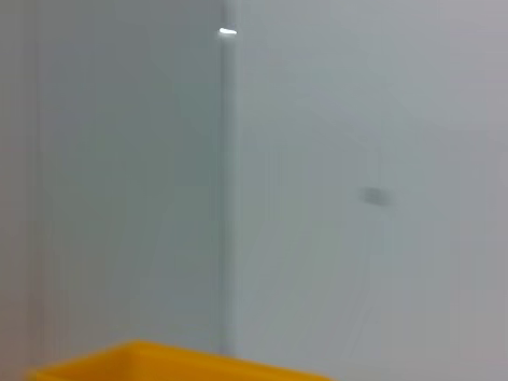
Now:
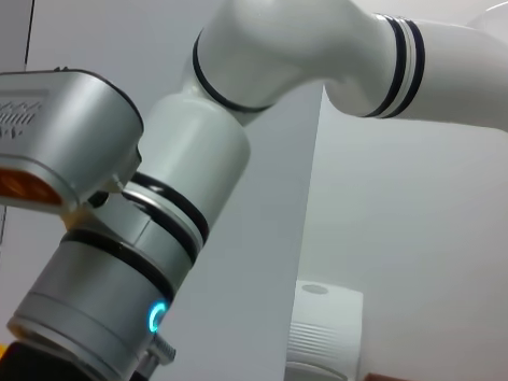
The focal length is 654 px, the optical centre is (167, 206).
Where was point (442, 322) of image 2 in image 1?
out of view
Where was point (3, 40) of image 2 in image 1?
[203, 59]
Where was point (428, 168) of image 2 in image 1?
out of view
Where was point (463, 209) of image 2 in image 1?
out of view
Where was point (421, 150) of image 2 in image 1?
out of view
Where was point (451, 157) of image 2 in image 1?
out of view
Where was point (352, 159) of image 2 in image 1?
out of view
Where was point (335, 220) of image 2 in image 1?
out of view
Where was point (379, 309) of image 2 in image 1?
out of view
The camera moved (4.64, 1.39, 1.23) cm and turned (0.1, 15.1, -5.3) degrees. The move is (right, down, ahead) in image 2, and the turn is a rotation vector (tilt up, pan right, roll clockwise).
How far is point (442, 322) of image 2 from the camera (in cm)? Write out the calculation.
In image 1: out of view, so can't triangulate
Depth ≈ 296.6 cm
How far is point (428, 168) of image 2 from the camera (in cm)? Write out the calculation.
In image 1: out of view, so can't triangulate
Depth ≈ 296.2 cm
